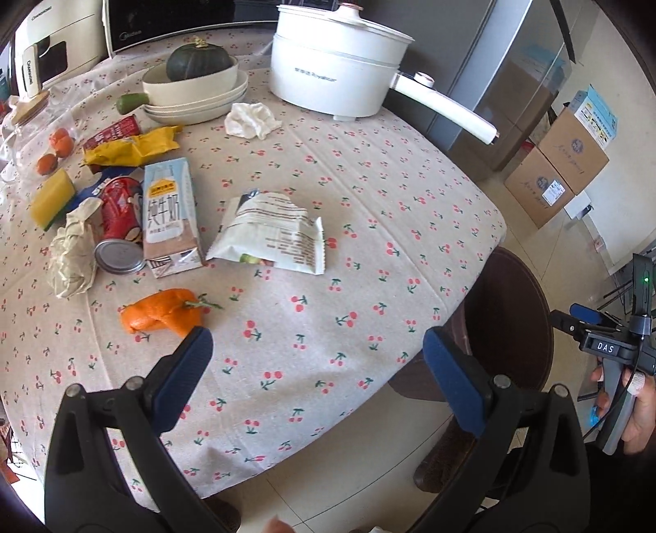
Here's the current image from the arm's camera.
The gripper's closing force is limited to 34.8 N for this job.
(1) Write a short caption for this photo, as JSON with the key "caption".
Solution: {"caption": "A gripper reaches toward a table of groceries and kitchenware on a patterned cloth"}
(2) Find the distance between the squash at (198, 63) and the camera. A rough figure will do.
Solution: 24 centimeters.
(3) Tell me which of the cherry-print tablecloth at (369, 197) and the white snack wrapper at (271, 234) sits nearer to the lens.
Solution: The white snack wrapper.
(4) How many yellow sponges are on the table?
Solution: There is one yellow sponge on the table.
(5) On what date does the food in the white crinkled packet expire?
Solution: I can't tell the expiry date from this photo.
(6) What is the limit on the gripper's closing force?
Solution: 34.8 N
